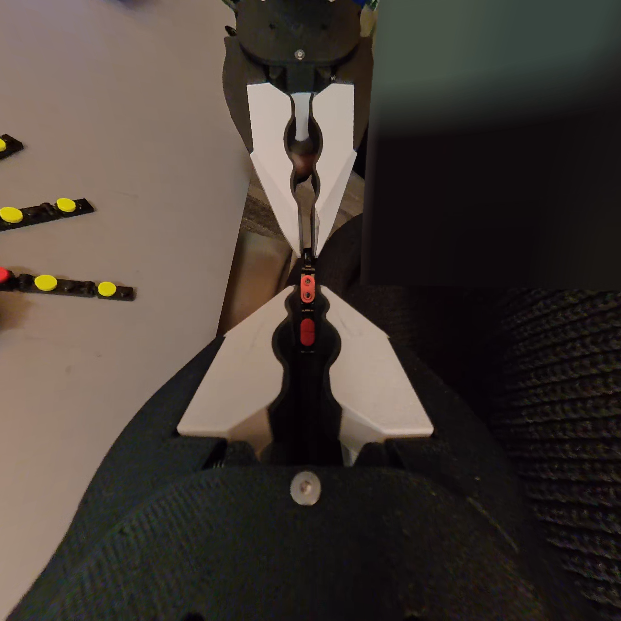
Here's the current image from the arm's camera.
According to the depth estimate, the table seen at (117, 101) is 211 millimetres from the camera.
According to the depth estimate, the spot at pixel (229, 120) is 286 millimetres from the camera.
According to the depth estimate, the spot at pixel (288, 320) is 103 millimetres from the camera.
